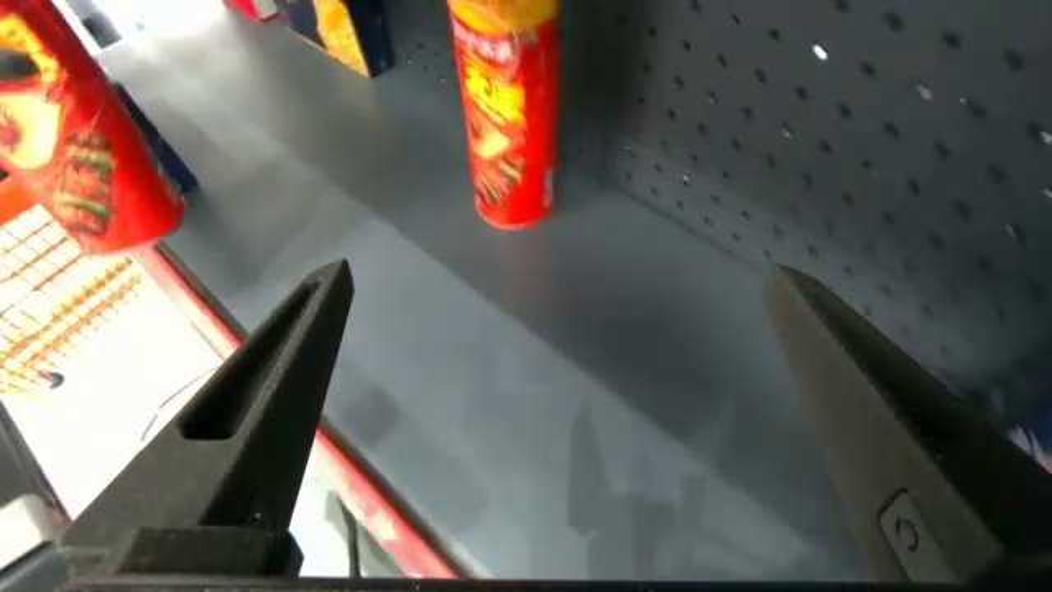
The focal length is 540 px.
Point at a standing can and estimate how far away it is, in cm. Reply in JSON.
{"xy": [500, 107], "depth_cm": 34.1}
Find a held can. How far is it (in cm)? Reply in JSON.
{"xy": [91, 140], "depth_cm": 30.1}
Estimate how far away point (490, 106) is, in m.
0.34
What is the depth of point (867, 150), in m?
0.31
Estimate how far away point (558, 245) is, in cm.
43.8
